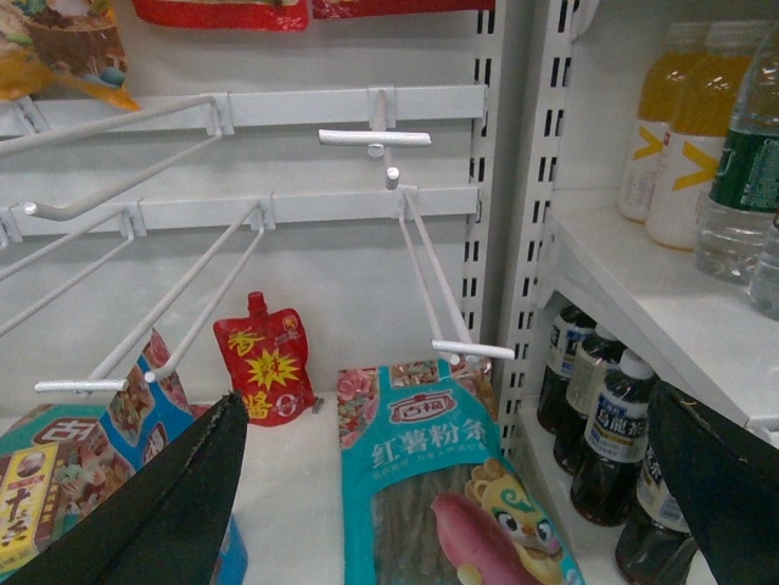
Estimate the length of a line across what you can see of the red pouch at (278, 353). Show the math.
Real span ≈ 9.2 cm
Edges: (229, 371), (307, 344)
Apparent span = sqrt((307 - 229)^2 + (371 - 344)^2) = 83 px
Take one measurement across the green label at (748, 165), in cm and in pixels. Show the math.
Real span ≈ 5.4 cm
Edges: (743, 210), (753, 134)
Apparent span = sqrt((753 - 743)^2 + (210 - 134)^2) = 77 px
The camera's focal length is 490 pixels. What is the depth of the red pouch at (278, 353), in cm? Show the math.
Distance from the camera = focal length * real span / apparent span = 490 * 9.2 / 83 = 54.3 cm
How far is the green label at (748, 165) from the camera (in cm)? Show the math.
Distance from the camera = focal length * real span / apparent span = 490 * 5.4 / 77 = 34.4 cm
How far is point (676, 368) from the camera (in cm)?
31.5
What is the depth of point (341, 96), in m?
0.446
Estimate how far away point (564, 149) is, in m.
0.523
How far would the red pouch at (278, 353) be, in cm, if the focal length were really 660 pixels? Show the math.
Distance from the camera = focal length * real span / apparent span = 660 * 9.2 / 83 = 73.2 cm
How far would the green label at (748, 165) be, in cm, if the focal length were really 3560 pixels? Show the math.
Distance from the camera = focal length * real span / apparent span = 3560 * 5.4 / 77 = 249.7 cm
